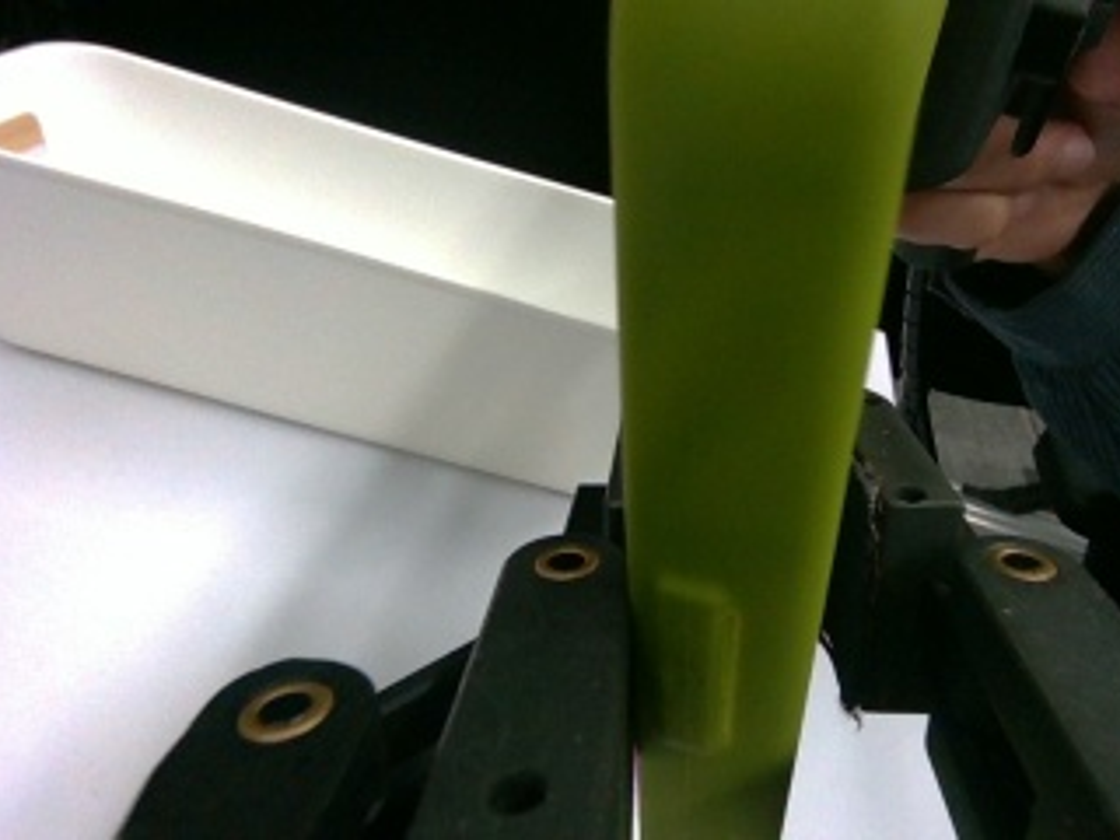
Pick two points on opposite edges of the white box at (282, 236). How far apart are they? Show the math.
True span ≈ 12.6 cm
Edges: (236, 404), (316, 114)
Span in pixels = √((316 - 236)² + (404 - 114)²) = 301 px
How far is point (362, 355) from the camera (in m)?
0.28
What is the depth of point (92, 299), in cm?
27.8
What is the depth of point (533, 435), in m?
0.30
